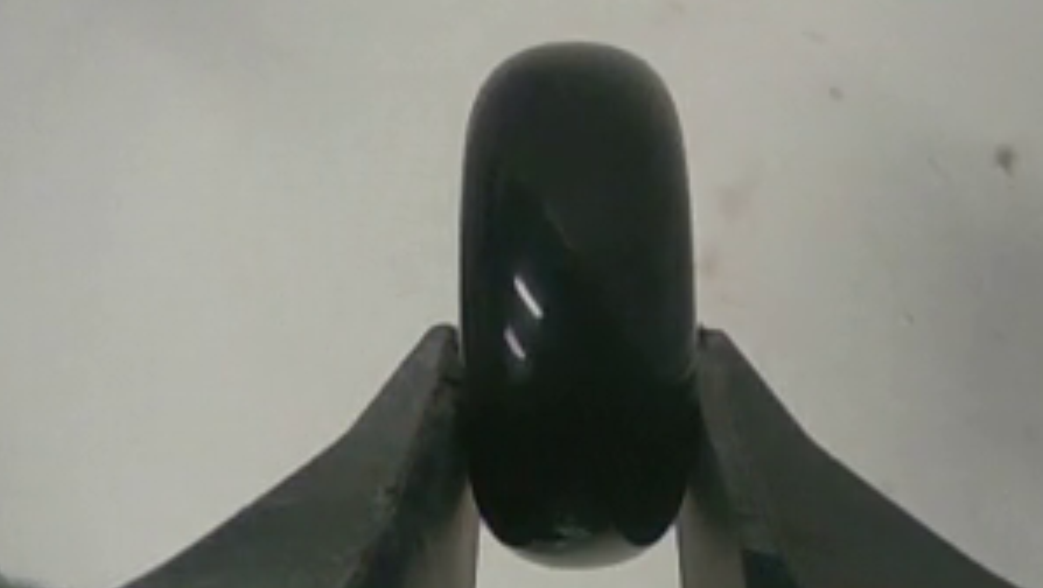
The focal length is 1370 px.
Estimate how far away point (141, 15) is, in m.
0.389
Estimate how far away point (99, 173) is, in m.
0.389
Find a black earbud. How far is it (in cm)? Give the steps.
Position in the image: (579, 327)
Opposite edges: (581, 47), (581, 561)
Apparent size = 561 - 47 = 514 px
Physical size ≈ 4.8 cm
Distance = focal length × physical size / apparent size = 1370 × 4.8 / 514 = 12.8 cm
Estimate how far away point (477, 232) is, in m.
0.125
